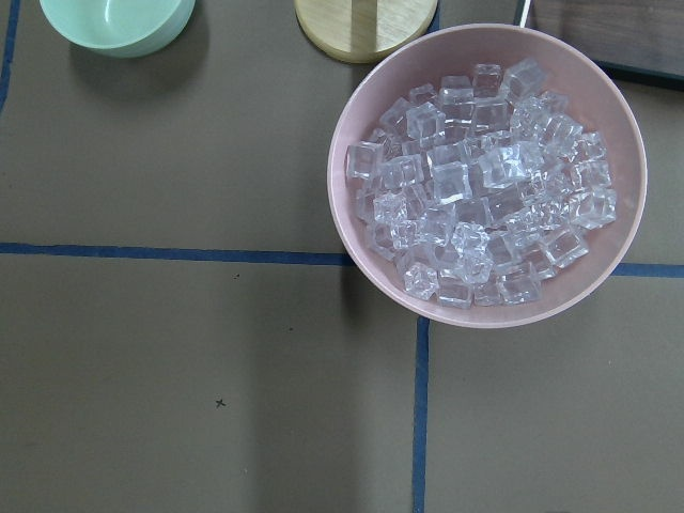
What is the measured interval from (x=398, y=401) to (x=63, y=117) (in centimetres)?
39.9

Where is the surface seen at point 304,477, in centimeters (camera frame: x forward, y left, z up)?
(40.5, 3.2, -18.2)

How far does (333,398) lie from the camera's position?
0.41 metres

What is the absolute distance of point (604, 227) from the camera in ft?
1.10

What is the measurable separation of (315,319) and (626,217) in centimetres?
24.3

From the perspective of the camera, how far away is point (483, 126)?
14.20 inches

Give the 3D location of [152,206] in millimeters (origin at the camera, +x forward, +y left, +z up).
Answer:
(444, 171, 43)

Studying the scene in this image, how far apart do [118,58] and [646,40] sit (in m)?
0.47

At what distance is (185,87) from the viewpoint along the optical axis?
453 millimetres

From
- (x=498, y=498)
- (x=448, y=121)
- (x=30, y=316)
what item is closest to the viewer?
(x=448, y=121)

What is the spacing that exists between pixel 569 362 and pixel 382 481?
178 mm

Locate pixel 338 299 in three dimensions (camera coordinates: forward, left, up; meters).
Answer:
(0.419, 0.004, -0.038)

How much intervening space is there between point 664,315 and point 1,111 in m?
0.61

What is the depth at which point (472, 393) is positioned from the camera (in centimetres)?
40.0

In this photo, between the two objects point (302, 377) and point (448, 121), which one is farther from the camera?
point (302, 377)

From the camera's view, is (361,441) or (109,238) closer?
(361,441)

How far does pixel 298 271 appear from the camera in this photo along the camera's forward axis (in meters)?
0.42

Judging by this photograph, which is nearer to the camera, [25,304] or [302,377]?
[302,377]

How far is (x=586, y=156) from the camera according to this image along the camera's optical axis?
13.67 inches

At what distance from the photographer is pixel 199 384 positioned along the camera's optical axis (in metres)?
0.42

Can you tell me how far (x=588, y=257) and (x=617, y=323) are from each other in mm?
92

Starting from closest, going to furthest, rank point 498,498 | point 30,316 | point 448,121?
point 448,121 → point 498,498 → point 30,316

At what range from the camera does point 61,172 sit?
0.46 m
